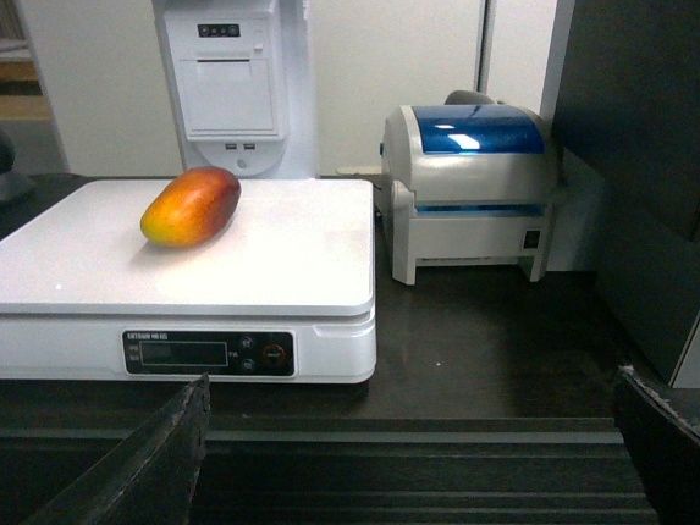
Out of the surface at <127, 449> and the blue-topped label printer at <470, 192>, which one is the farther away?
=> the blue-topped label printer at <470, 192>
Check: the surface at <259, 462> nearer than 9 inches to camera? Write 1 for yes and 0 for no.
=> 0
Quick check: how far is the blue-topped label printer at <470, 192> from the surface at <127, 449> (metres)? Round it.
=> roughly 0.46 metres
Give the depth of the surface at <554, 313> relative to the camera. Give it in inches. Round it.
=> roughly 20 inches
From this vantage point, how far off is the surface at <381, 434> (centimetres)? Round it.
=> roughly 39 centimetres
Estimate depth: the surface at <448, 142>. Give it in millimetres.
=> roughly 498 millimetres
